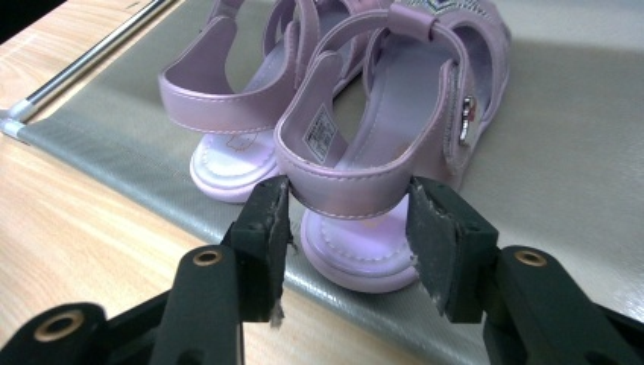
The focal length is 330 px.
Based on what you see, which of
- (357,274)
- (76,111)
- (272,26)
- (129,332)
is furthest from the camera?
(76,111)

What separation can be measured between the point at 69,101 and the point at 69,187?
0.088 m

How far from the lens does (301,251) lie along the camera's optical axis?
129 mm

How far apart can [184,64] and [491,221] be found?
0.485ft

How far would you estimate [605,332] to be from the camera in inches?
1.94

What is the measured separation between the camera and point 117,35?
11.18 inches

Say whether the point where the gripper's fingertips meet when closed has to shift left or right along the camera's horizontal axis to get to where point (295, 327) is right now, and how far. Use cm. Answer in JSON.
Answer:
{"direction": "left", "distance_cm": 1.9}

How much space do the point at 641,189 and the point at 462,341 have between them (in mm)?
98

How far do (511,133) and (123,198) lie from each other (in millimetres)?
209

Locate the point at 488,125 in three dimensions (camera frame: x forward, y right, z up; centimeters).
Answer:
(16.2, 8.2, 2.8)

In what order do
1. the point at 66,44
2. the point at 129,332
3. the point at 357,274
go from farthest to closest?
the point at 66,44
the point at 357,274
the point at 129,332

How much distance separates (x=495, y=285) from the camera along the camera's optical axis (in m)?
0.068

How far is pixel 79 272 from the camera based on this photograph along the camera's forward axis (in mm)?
166

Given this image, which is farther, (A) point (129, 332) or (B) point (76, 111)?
(B) point (76, 111)

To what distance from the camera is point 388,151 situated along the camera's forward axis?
0.163 meters

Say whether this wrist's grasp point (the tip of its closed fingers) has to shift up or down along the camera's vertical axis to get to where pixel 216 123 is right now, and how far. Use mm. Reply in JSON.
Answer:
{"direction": "up", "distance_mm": 29}

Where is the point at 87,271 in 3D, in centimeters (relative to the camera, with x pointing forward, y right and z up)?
(16.6, -11.9, -4.5)

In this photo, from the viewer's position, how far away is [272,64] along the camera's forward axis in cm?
20.2

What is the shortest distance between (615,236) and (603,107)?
0.069 meters

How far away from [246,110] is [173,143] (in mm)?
94

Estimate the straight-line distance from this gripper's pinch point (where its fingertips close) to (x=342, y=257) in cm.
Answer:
2.0

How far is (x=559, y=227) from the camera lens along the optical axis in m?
0.130

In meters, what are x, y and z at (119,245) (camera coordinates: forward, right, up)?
(0.170, -0.105, -0.033)

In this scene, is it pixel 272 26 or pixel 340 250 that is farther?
pixel 272 26

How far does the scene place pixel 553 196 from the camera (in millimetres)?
137

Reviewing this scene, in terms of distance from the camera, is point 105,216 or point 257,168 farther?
point 105,216

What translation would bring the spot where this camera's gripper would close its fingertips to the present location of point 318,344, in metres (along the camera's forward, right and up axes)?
(0.014, -0.010, -0.056)
